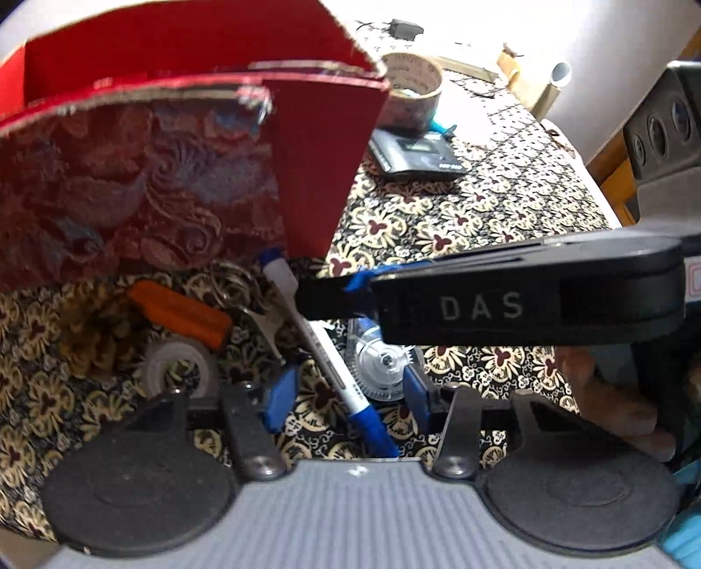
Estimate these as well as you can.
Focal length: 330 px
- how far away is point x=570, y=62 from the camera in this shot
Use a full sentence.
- From where the picture was taken, point x=570, y=62 is about 26.4 inches away.
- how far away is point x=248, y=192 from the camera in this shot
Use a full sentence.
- From where the picture was taken, point x=248, y=192 is about 5.7 inches away.
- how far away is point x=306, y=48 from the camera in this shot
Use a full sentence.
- From where the picture was taken, point x=306, y=48 is about 8.7 inches away.
